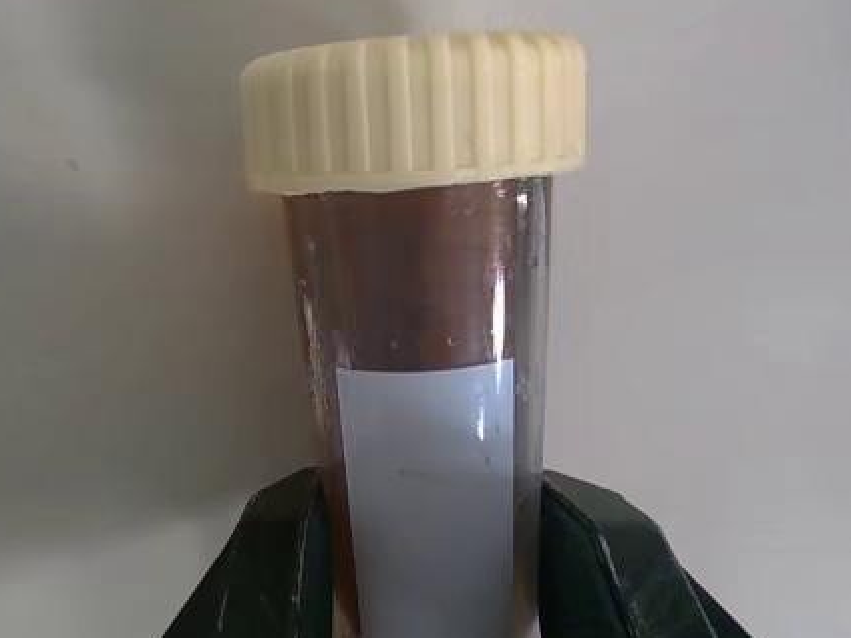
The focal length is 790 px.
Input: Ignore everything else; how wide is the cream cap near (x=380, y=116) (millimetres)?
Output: For the cream cap near (x=380, y=116), the width is 12mm.
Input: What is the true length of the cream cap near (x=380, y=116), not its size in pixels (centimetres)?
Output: The span of the cream cap near (x=380, y=116) along its longest direction is 3.2cm.
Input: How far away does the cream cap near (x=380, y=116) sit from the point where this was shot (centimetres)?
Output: The range from the camera to the cream cap near (x=380, y=116) is 6.7cm.
